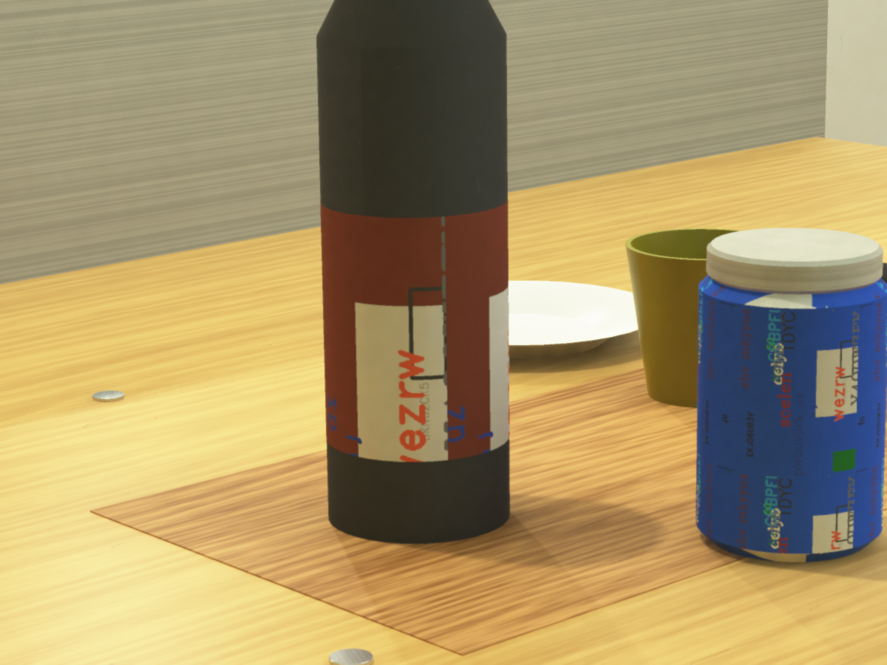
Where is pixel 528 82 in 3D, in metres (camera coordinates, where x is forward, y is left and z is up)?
(2.021, -0.070, 0.205)

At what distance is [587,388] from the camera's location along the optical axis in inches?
55.80

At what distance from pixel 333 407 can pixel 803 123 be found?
1193 mm

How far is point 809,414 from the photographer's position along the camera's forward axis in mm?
1094

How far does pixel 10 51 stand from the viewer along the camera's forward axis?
1.685 m

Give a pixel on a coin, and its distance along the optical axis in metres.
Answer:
[108,396], 1.409 metres

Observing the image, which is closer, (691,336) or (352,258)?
(352,258)

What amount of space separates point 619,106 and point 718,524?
101.2 centimetres

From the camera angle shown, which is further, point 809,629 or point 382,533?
point 382,533

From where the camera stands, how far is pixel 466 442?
3.753 ft

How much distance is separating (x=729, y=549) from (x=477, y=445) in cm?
12.6

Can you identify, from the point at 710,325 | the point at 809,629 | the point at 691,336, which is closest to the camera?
the point at 809,629

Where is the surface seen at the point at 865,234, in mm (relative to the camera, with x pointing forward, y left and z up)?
(1839, -316, 73)

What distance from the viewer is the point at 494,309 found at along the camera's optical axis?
1.143 m

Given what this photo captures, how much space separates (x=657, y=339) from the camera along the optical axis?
1.370 m

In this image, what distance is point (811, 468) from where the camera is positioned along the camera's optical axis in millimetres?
1100

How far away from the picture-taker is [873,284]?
43.49 inches

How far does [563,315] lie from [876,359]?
48.7cm
